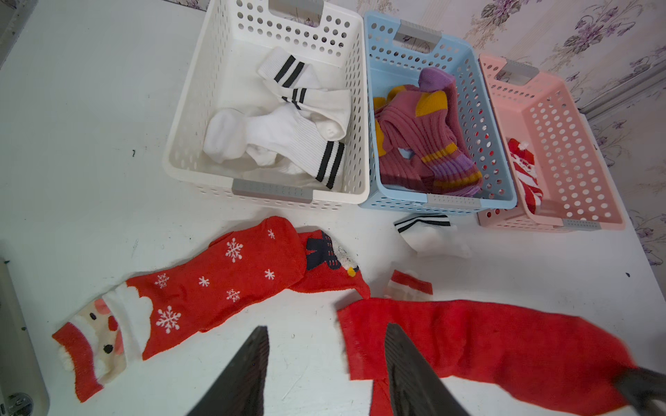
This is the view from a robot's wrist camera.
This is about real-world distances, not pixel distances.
spatial distance point column 240, row 106 to point column 103, row 223: 22 centimetres.
point column 216, row 173 to point column 356, row 139 dist: 19 centimetres.
farther from lens, point column 304, row 401 or point column 94, row 93: Point column 94, row 93.
point column 304, row 401–point column 116, row 29 distance: 53 centimetres.
depth at point column 240, row 106: 35 centimetres.
point column 116, row 29 depth (from camera): 34 centimetres.
depth at point column 216, row 173: 31 centimetres.
